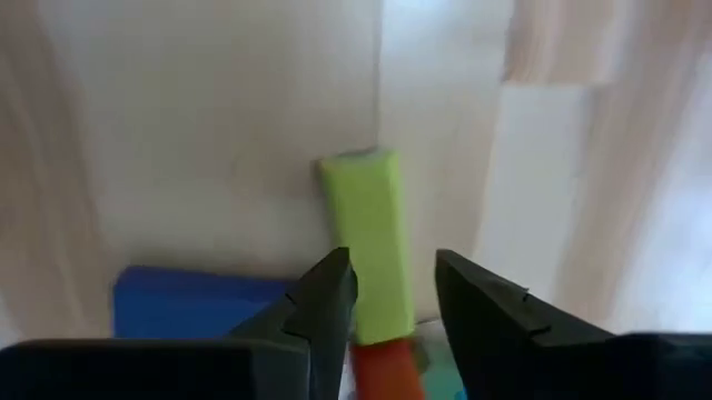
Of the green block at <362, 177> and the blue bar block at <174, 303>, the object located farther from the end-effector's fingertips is the blue bar block.
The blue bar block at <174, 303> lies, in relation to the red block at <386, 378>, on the left side of it in the image.
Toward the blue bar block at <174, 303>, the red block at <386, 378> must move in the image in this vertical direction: up.
